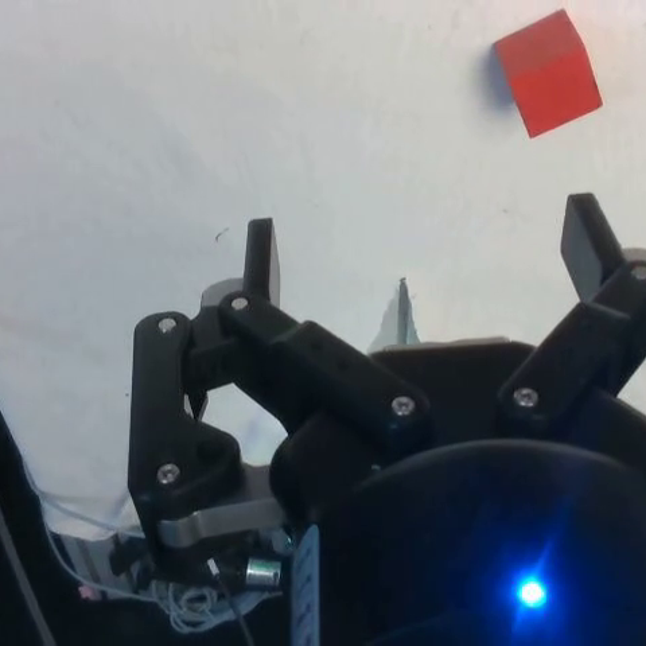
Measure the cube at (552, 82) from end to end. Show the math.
Real span ~ 6.8 cm
Edge pixels: (528, 26), (570, 121)
Span in pixels = sqrt((570 - 528)**2 + (121 - 26)**2) = 104 px
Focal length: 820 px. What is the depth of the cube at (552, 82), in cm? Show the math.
Distance from the camera = focal length * real span / span in pixels = 820 * 6.8 / 104 = 53.6 cm
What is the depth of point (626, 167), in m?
0.618
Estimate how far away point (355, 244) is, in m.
0.660
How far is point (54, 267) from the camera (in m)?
0.667
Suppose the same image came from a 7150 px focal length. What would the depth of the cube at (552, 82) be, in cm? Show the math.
Distance from the camera = focal length * real span / span in pixels = 7150 * 6.8 / 104 = 467.5 cm
